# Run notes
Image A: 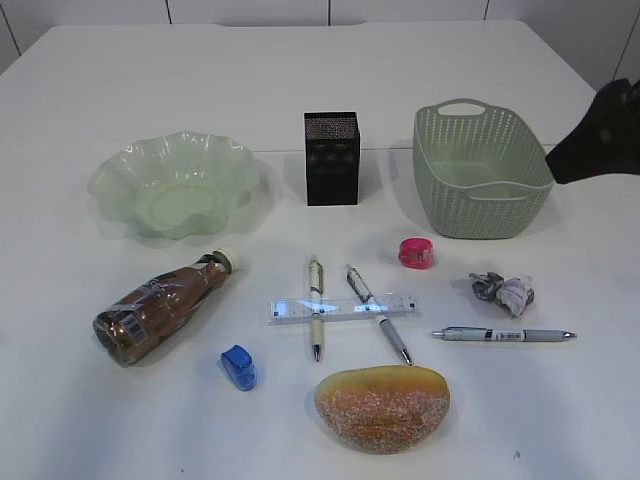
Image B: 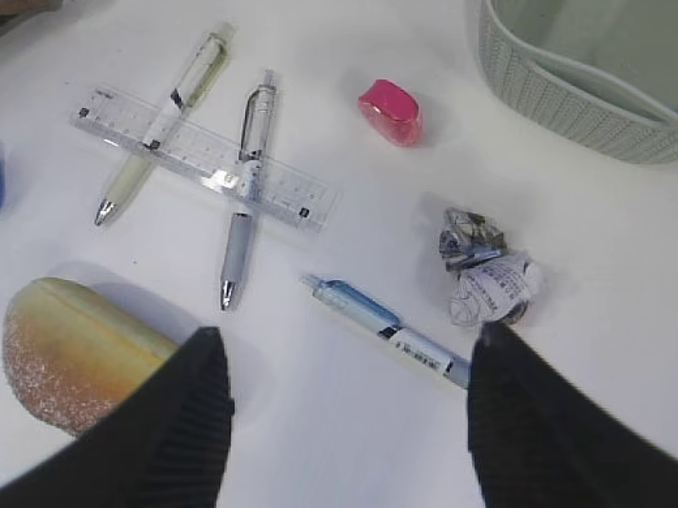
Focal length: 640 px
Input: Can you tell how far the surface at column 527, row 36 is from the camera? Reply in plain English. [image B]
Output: Relative to the camera, the surface at column 527, row 36 sits at a depth of 388 mm.
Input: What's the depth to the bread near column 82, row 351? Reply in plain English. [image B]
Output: The bread near column 82, row 351 is at a depth of 311 mm.
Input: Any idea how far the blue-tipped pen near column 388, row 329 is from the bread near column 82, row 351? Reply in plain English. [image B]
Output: A string stretched from the blue-tipped pen near column 388, row 329 to the bread near column 82, row 351 would measure 153 mm.
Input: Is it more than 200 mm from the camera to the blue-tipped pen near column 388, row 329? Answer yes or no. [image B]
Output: Yes
